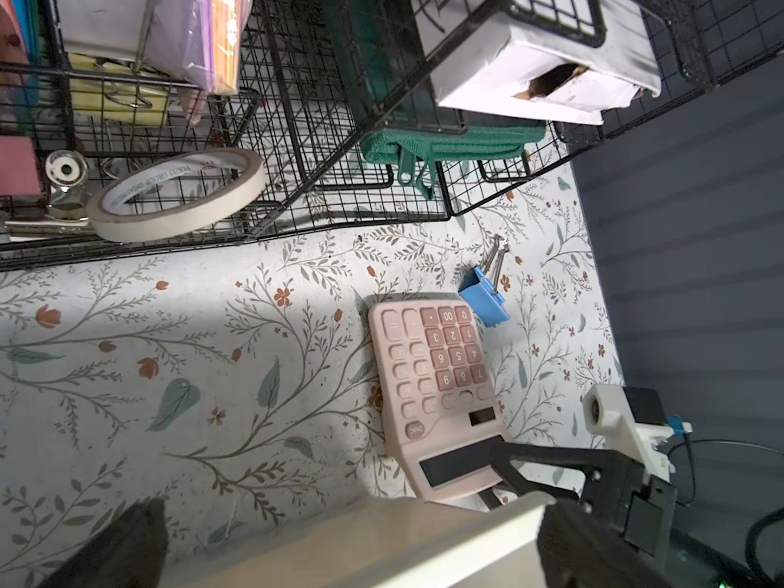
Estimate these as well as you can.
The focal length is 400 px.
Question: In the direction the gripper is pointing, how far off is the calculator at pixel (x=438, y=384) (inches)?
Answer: Approximately 7.6 in.

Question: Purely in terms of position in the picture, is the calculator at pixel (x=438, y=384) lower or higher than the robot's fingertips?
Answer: The calculator at pixel (x=438, y=384) is higher in the picture.

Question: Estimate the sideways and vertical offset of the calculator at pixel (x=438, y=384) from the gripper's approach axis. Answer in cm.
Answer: Move the gripper 7.3 cm right and 11.4 cm down.

